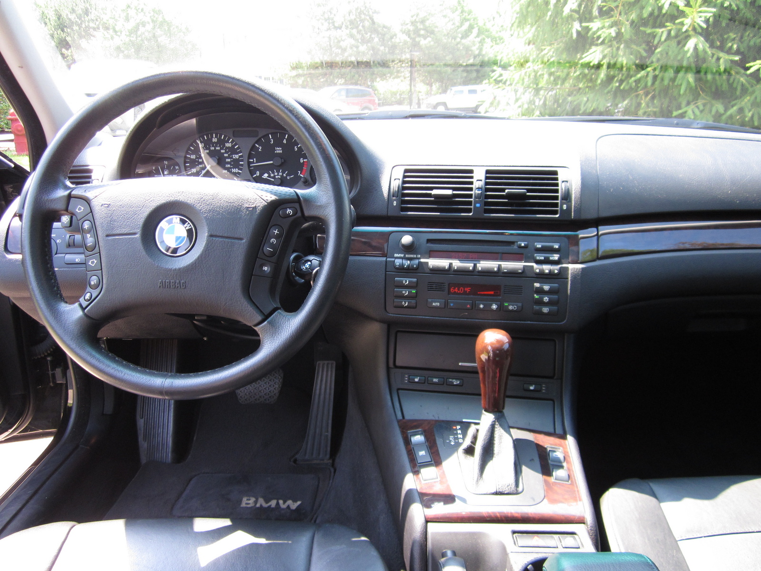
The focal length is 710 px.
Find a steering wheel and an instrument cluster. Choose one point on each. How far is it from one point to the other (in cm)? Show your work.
Steering wheel: at (184, 243), depth: about 77.8 cm
Instrument cluster: at (229, 152), depth: about 101.1 cm
Offset in the image plane: about 14.2 cm
Depth offset = 101.1 - 77.8 = 23.3 cm
Total distance = sqrt(offset in the image plane^2 + depth offset^2) = sqrt(14.2^2 + 23.3^2) = 27.3 cm
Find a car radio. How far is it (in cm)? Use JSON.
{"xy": [477, 276], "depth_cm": 93.2}
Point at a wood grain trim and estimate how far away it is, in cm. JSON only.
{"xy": [463, 513], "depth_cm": 83.2}
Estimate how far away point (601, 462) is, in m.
1.211
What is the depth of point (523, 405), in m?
0.971
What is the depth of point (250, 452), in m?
1.269
